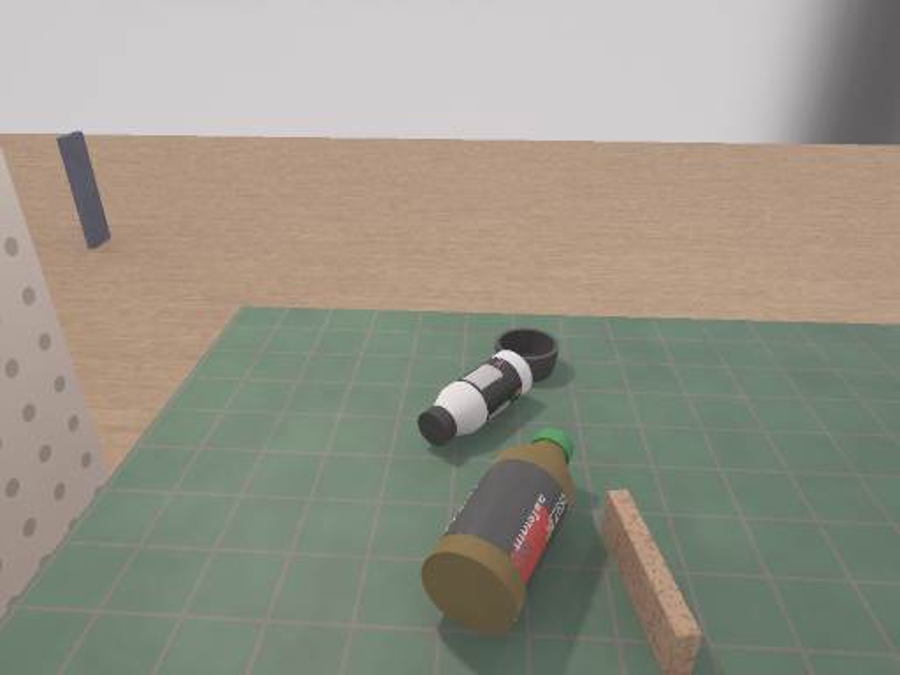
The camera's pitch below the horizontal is 29°.
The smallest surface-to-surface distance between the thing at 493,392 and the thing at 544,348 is 1.3 centimetres.
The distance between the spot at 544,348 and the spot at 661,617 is 31.9 centimetres.
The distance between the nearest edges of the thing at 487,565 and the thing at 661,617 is 2.1 centimetres.
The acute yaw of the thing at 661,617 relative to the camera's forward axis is 7°.
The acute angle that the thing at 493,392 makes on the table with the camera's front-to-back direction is 40°.
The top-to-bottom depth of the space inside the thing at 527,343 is 2.5 centimetres.
